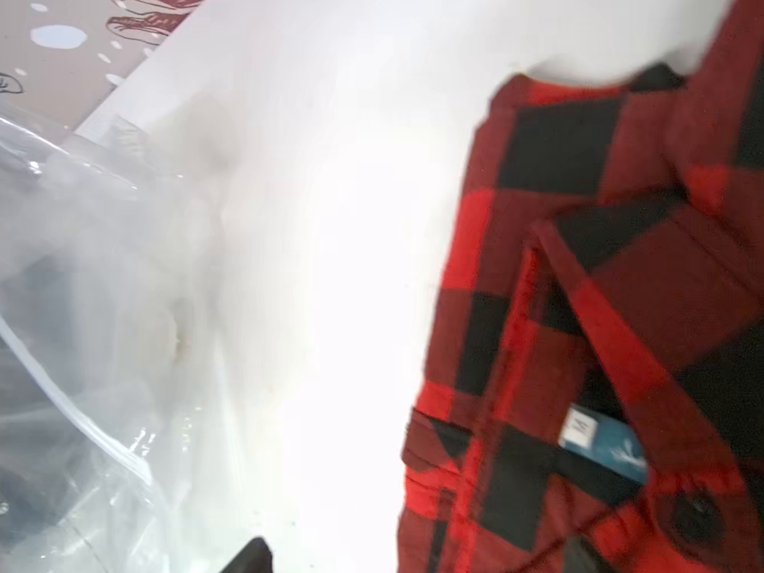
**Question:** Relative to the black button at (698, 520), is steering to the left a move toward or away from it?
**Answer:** away from

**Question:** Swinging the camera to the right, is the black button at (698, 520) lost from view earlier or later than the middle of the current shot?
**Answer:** later

